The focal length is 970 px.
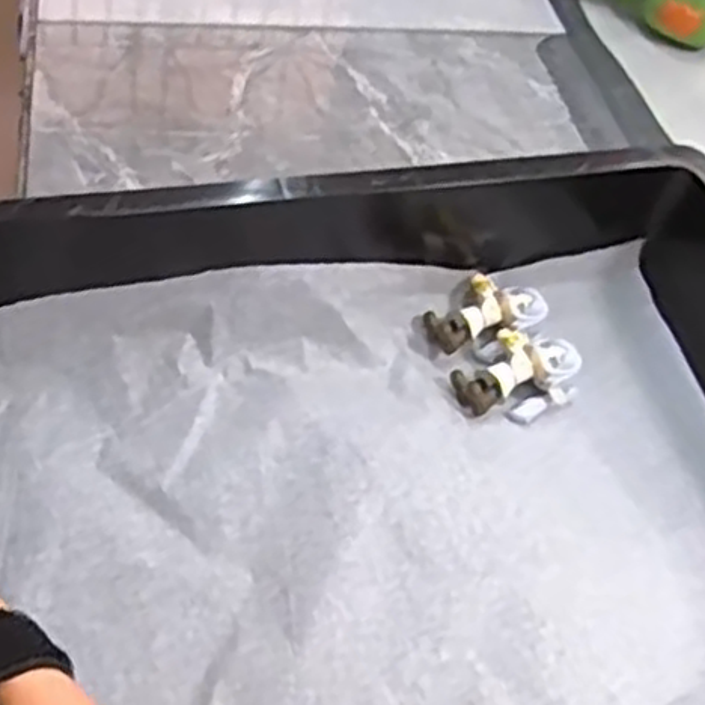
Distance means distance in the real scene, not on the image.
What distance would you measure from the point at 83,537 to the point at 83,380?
0.091 meters

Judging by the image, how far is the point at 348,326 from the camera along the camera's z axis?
0.493 meters

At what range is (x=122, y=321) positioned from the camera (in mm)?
472

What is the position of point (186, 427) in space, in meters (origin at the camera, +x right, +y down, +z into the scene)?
(-0.079, 0.035, 0.452)

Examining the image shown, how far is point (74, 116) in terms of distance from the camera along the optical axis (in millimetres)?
623

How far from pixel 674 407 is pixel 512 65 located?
317 mm

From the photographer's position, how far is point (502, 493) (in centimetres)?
45.2

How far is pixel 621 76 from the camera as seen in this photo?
28.63 inches

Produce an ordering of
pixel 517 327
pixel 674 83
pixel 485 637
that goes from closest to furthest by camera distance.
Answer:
pixel 485 637 → pixel 517 327 → pixel 674 83

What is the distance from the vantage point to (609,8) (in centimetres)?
78.8

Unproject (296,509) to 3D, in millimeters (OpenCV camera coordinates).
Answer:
(-26, 69, 432)

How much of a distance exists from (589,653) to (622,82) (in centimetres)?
45.0

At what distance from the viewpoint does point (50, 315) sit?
459mm

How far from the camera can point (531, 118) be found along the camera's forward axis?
0.679 metres

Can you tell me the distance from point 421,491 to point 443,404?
0.201ft

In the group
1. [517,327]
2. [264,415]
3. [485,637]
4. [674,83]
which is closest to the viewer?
[485,637]

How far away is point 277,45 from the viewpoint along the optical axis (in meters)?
0.705

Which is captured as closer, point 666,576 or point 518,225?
point 666,576

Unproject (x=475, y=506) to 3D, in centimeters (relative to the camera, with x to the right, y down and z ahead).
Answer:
(5.3, 6.8, 44.2)

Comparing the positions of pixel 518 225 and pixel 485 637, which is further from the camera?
pixel 518 225

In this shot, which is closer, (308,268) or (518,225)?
(308,268)

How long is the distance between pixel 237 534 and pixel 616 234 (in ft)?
0.864

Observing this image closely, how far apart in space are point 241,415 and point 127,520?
74 mm
